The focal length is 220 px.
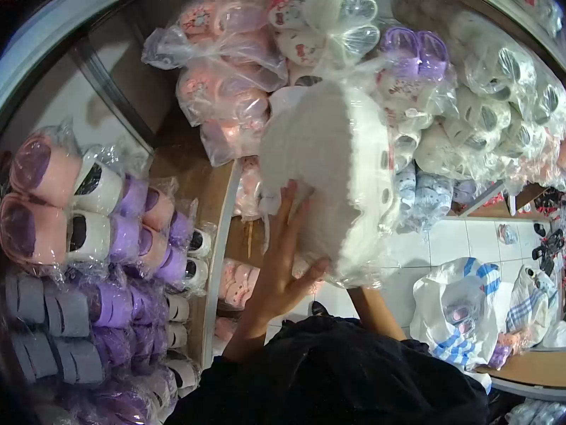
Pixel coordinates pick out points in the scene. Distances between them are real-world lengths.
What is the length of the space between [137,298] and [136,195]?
21.3cm

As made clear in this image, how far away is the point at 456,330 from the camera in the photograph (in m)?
0.655

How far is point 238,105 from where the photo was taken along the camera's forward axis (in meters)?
0.495

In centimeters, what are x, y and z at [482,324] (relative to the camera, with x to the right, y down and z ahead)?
(106.8, 60.9, 67.8)

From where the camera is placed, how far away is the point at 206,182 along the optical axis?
70.4 cm

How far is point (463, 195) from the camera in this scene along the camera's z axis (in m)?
1.115

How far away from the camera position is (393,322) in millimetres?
300

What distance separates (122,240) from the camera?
11.72 inches

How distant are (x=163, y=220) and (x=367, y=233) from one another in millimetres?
418

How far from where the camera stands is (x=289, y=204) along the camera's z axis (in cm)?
23.7

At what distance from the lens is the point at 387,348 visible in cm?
21.0

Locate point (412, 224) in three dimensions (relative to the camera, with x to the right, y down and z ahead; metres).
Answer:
(0.816, 0.073, 1.201)

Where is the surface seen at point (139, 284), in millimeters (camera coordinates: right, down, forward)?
(-320, 157, 388)

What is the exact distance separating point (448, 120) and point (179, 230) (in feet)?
2.616

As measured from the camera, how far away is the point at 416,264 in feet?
4.170

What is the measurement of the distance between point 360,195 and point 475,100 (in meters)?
0.498

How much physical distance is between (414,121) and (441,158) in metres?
0.209

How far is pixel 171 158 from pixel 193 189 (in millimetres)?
231

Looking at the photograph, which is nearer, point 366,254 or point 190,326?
point 366,254
